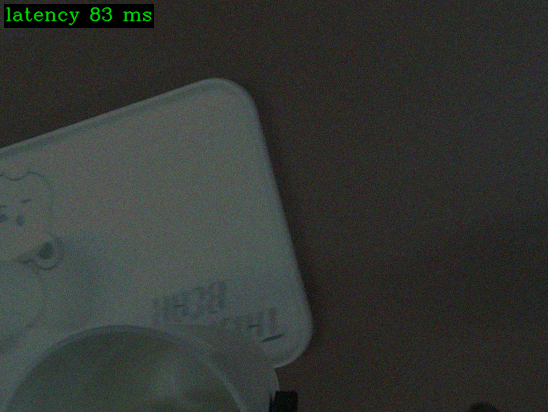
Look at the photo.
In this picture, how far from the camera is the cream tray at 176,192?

Close to 37.8 centimetres.

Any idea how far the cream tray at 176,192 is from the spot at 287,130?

10.0 centimetres or so.

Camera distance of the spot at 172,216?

Depth: 37.9 centimetres.

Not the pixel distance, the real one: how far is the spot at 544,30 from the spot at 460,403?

That's roughly 27.0 centimetres.

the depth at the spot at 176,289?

The spot at 176,289 sits about 37.7 centimetres away.

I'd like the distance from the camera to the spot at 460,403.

Roughly 33.1 centimetres.

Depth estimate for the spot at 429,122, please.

The camera is 34.0 centimetres from the spot at 429,122.

